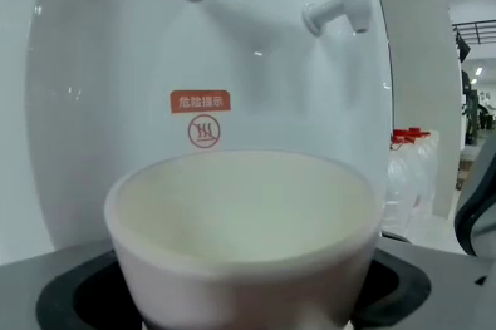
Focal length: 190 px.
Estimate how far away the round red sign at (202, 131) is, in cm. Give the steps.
True size ≈ 2.2 cm
Opposite edges: (187, 131), (220, 131)
Size in the image = 220 - 187 = 33 px
Distance from the camera = focal length × true size / size in the image = 190 × 2.2 / 33 = 12.7 cm
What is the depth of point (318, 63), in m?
0.135
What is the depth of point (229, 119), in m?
0.134
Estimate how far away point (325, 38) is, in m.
0.142
